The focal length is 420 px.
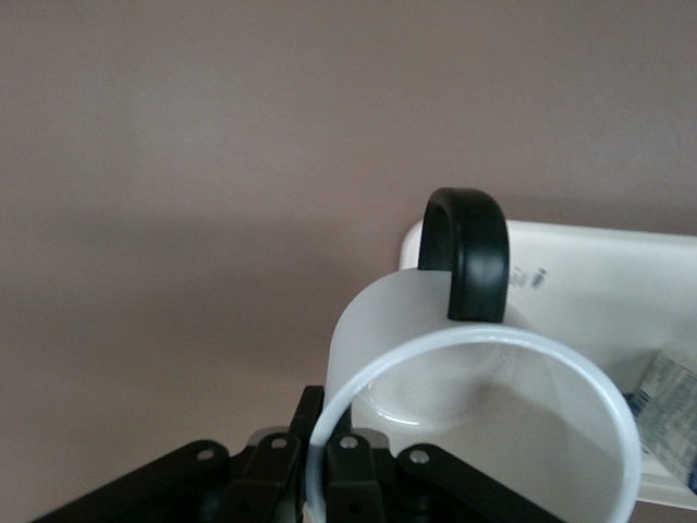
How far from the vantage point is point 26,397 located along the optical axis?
1.436ft

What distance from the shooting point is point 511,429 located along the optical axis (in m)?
0.177

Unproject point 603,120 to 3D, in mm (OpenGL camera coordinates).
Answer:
(192, 111, -319)

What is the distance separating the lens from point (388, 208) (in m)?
0.353

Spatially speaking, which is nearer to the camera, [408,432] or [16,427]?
[408,432]

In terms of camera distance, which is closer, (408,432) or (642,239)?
(408,432)

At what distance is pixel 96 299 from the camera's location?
40.7cm

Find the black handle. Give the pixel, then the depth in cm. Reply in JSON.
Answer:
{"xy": [465, 254], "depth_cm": 11.7}

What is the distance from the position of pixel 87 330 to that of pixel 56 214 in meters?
0.116

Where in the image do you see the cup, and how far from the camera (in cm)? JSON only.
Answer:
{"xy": [436, 360], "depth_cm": 20.2}

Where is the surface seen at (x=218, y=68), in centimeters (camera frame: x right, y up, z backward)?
(-11.3, 16.8, -35.6)

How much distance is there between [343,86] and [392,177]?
0.274 feet

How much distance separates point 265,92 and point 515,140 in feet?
0.684

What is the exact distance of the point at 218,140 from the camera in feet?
1.199

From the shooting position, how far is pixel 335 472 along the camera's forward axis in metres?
0.103

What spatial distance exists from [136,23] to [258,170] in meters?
0.165

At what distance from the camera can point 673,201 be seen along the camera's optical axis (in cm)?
32.0

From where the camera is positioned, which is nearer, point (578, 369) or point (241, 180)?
point (578, 369)

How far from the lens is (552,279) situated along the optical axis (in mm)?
339
